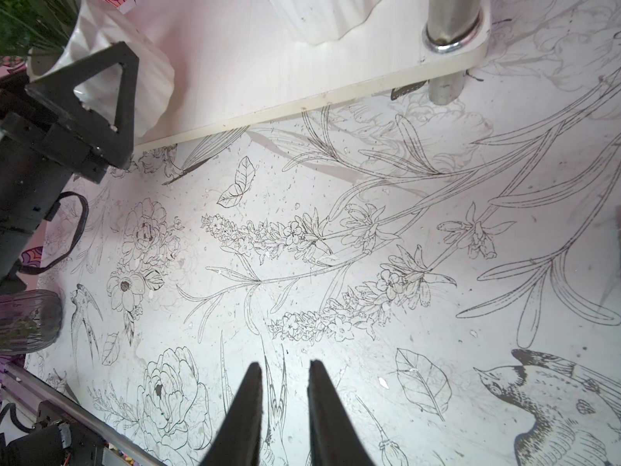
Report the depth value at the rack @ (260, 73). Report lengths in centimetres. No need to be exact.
I'd say 23 cm.
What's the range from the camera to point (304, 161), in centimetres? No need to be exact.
It's about 27 cm away.
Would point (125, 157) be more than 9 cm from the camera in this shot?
yes
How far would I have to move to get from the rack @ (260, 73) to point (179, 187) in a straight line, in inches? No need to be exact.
The distance is about 8 in.
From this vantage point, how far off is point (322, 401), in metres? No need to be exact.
That's 0.08 m.
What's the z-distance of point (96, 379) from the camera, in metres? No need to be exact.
Looks like 0.38 m.
